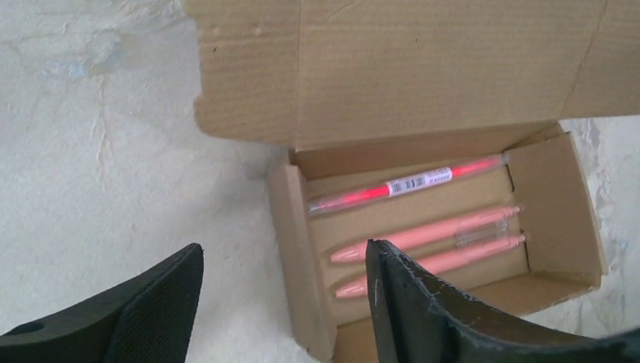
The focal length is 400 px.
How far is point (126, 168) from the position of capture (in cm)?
20.9

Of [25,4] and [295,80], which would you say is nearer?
[295,80]

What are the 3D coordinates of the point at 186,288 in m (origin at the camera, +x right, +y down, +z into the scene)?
(-0.037, 0.030, 0.111)

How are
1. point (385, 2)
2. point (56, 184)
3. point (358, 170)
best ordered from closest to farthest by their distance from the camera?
point (385, 2) → point (56, 184) → point (358, 170)

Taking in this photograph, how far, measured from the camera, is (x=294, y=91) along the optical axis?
17.4 centimetres

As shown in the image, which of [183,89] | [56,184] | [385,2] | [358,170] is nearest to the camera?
[385,2]

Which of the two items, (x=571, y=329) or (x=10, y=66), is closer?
(x=10, y=66)

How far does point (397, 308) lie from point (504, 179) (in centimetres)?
22.7

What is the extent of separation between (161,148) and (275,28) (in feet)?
0.33

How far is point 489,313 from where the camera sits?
0.274 ft

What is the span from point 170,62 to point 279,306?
0.498 ft

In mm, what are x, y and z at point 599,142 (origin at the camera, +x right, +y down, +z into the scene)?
(230, -32, 330)

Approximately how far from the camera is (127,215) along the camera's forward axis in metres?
0.21

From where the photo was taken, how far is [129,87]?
0.711 feet

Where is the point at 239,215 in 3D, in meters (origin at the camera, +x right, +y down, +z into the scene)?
(-0.046, 0.019, 0.225)

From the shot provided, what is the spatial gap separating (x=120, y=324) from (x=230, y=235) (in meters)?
0.14

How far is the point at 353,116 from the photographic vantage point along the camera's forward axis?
191mm

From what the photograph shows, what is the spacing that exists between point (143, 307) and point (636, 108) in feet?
0.87

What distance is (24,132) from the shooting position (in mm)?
196

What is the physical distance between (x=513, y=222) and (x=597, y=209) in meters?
0.09

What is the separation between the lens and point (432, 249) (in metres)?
0.26

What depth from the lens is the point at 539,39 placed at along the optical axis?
0.683 feet

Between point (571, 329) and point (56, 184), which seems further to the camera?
point (571, 329)
